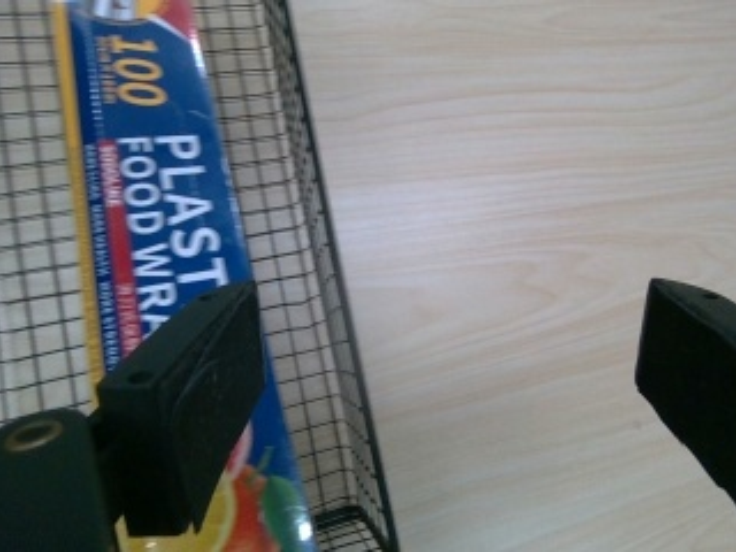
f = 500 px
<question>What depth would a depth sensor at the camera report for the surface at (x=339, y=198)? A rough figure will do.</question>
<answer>28 centimetres</answer>
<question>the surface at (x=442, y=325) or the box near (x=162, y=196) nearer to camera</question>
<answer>The box near (x=162, y=196)</answer>
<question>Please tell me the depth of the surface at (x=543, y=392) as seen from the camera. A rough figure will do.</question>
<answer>29 centimetres</answer>
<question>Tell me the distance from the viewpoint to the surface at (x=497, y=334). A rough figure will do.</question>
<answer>29 centimetres</answer>
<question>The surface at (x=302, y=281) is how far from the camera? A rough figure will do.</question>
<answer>27 centimetres</answer>
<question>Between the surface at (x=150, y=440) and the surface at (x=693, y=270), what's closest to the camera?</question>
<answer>The surface at (x=150, y=440)</answer>
